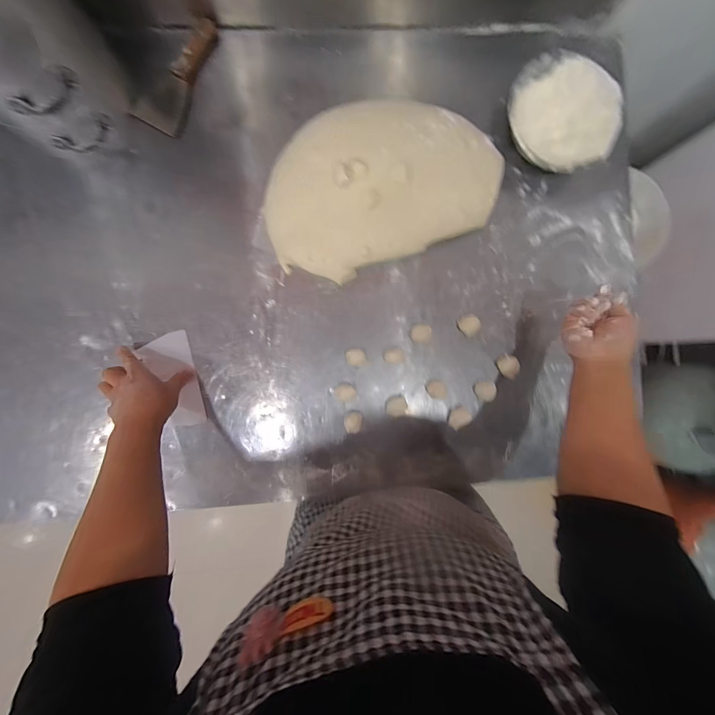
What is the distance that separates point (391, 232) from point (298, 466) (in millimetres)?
403

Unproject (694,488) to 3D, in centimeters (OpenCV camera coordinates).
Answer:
(134.0, 52.2, 123.1)

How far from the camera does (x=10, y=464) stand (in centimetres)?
49.0

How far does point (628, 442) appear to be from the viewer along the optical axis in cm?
33.5

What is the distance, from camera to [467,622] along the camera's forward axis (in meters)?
0.200

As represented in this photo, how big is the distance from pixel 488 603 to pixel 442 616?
3.4cm

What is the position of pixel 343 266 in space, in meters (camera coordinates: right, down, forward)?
(-0.022, -0.144, 0.491)

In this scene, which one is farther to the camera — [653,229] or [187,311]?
[653,229]

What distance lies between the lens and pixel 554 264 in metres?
0.536

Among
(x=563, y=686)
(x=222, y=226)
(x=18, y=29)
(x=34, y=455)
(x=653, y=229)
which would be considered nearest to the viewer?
(x=563, y=686)

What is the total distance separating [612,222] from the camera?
1.796 ft

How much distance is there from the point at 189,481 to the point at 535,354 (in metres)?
0.616

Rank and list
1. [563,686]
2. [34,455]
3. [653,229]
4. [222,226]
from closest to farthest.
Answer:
1. [563,686]
2. [34,455]
3. [222,226]
4. [653,229]

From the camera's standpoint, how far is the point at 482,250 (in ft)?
1.742

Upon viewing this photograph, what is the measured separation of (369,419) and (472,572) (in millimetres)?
293

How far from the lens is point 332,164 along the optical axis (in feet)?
1.488

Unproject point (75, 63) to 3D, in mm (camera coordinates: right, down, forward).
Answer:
(-379, -395, 416)

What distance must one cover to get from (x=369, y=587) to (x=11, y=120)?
0.738 m

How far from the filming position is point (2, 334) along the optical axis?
47.2 cm

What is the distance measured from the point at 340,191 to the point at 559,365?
460 millimetres

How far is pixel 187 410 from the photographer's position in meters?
0.490

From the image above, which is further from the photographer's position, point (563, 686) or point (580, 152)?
point (580, 152)

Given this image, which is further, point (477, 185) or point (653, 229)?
point (653, 229)
